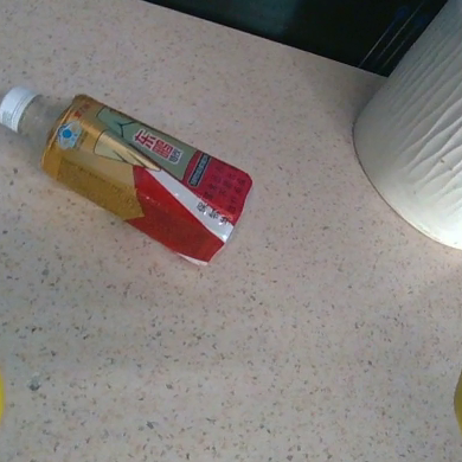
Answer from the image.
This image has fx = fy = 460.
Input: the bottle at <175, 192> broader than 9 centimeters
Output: no
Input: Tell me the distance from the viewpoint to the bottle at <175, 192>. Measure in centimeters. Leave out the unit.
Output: 30
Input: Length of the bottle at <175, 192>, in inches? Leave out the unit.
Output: 7
